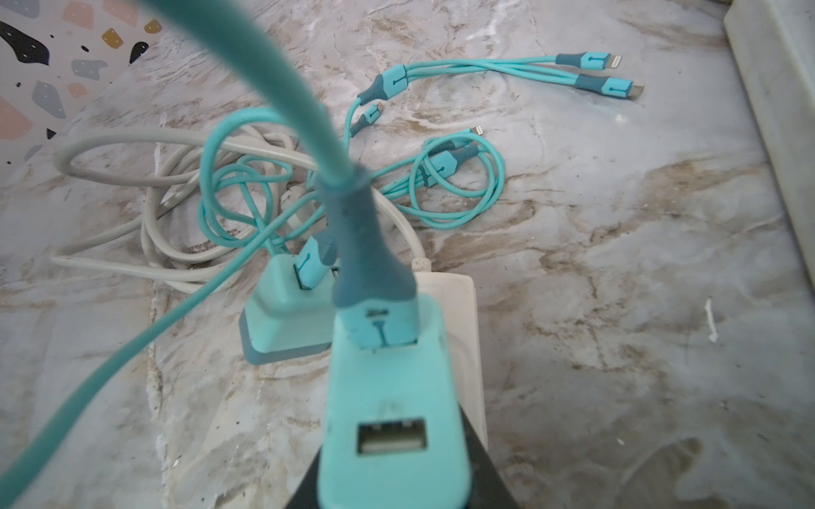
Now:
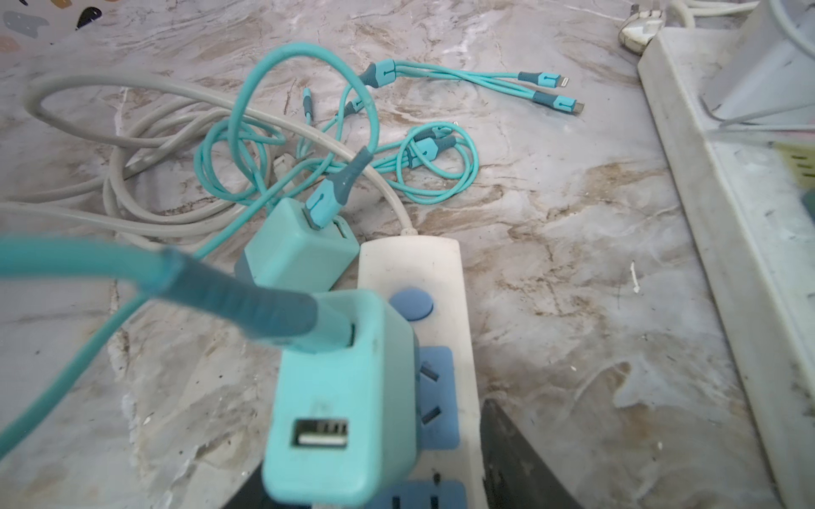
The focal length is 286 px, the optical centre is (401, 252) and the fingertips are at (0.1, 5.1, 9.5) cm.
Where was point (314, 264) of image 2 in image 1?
[307, 325]
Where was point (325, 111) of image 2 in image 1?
[339, 126]
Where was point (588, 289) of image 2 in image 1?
[643, 336]
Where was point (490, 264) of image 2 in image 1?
[516, 302]
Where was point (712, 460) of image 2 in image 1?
out of view
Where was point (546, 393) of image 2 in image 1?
[583, 472]
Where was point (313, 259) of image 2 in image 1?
[305, 320]
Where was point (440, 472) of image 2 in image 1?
out of view
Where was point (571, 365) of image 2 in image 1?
[618, 437]
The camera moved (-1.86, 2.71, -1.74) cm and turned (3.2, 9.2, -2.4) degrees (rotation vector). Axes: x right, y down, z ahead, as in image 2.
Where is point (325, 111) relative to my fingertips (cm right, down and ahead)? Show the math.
Same point in image 1: (339, 126)
Lens distortion: small
Corrected for the turn = (339, 126) rotated by (-3.2, -9.2, 2.4) degrees = (296, 136)
Parallax in x = 296 - 325 = -29 px
Pixels from centre = 296 - 401 = -105 px
Depth = (focal length · move right - pixels from centre · move ahead) / parallax = (286 · (-1.86) - (-105) · (-1.74)) / (-29) = (-531.96 - 182.7) / (-29) = -714.66 / (-29) = 24.6 cm
Right of the camera ≈ -6.6 cm
Down from the camera ≈ -11.4 cm
Offset = (right, down, depth) - fingertips = (-6.6, -11.4, 24.6) - (0.1, 5.1, 9.5) = (-6.7, -16.5, 15.1) cm
Would the fingertips close on that exact spot? no
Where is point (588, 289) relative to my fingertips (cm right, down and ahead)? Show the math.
Same point in image 1: (643, 336)
Lens distortion: small
Corrected for the turn = (643, 336) rotated by (-3.2, -9.2, 2.4) degrees = (573, 352)
Parallax in y = 352 - 289 = 63 px
Pixels from centre = 352 - 252 = 100 px
Depth = (focal length · move down - pixels from centre · move ahead) / parallax = (286 · 2.71 - 100 · (-1.74)) / 63 = (775.06 - (-174)) / 63 = 949.06 / 63 = 15.1 cm
Right of the camera ≈ 9.9 cm
Down from the camera ≈ 1.8 cm
Offset = (right, down, depth) - fingertips = (9.9, 1.8, 15.1) - (0.1, 5.1, 9.5) = (9.8, -3.3, 5.6) cm
Would the fingertips close on that exact spot? no
